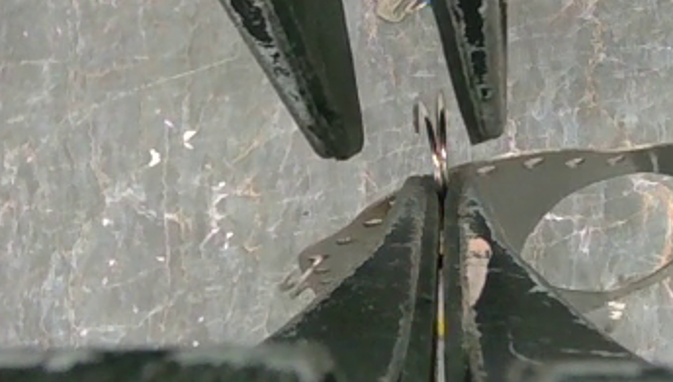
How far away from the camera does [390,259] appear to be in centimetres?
10.7

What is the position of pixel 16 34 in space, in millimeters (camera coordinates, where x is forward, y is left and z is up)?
(607, 218, 110)

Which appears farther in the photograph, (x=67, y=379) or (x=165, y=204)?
(x=165, y=204)

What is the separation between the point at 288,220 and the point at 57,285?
147 mm

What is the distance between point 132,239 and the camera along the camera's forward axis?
51.8 cm

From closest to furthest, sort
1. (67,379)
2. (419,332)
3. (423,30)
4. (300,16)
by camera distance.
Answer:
(67,379)
(419,332)
(300,16)
(423,30)

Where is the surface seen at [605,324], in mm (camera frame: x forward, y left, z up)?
(401, -129, -64)

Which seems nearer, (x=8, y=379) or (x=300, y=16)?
(x=8, y=379)

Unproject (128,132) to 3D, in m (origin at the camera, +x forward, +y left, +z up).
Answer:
(0.544, 0.126, 0.038)

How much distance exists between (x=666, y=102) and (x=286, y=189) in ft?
0.70

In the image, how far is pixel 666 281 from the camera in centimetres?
39.5

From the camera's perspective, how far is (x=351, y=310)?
3.62 inches

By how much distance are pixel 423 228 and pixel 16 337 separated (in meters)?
0.46

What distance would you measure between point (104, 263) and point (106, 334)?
0.04 metres

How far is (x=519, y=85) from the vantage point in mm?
454

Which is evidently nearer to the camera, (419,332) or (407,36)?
(419,332)

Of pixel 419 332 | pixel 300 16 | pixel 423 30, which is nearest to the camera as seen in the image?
pixel 419 332

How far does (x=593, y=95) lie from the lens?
435mm

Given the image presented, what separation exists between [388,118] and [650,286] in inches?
6.69

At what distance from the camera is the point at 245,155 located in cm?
50.6

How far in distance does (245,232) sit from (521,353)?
417 millimetres

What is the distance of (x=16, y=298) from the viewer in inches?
21.10

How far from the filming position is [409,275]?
0.335ft
